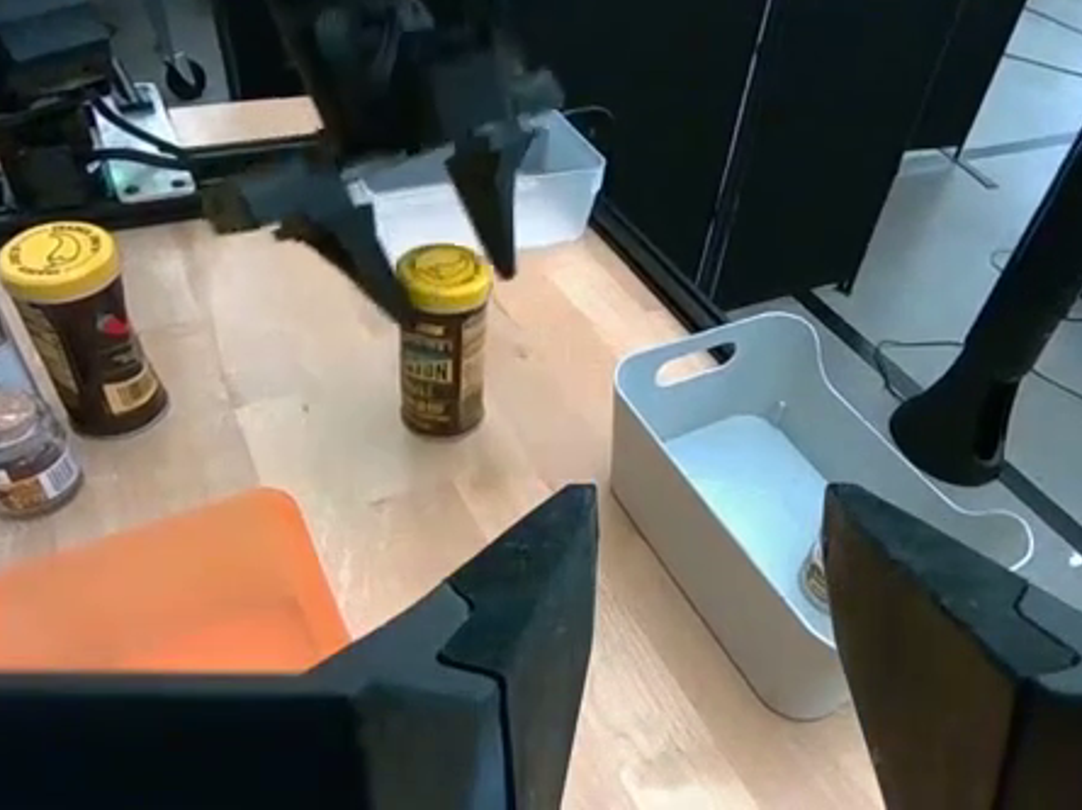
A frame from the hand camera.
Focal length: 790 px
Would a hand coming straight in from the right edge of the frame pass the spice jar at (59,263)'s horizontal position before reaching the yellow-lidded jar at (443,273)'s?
no
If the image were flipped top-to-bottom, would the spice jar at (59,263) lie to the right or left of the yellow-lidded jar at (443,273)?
left
